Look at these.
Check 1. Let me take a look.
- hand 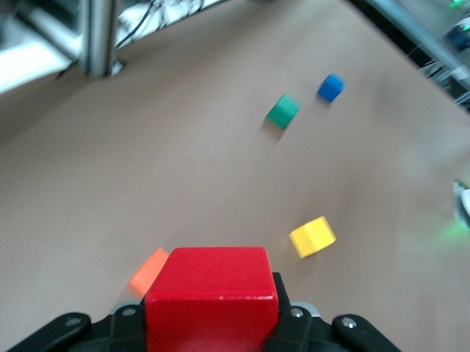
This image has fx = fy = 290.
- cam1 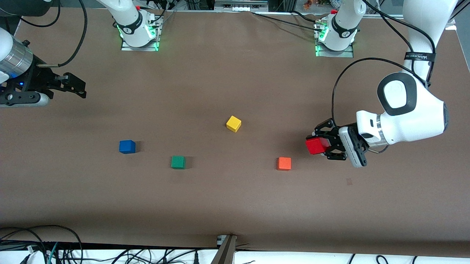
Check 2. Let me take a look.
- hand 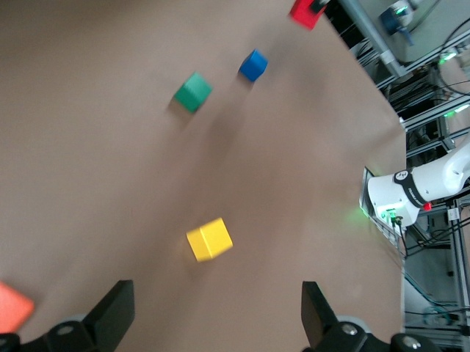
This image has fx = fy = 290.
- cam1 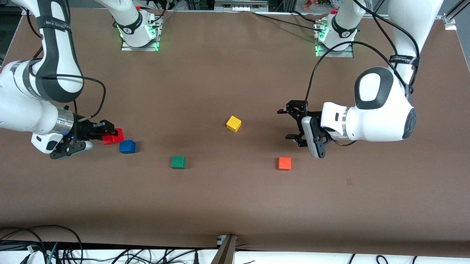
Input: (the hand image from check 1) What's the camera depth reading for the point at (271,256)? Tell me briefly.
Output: Somewhere near 19.5 in.
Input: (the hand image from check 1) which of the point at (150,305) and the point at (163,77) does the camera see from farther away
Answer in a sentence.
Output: That's the point at (163,77).
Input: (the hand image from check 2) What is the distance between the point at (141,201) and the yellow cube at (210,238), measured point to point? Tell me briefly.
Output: Best guess: 5.1 in.
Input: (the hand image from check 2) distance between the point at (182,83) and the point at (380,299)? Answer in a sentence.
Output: That's roughly 31.0 in.
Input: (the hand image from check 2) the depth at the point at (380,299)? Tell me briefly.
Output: About 31.8 in from the camera.
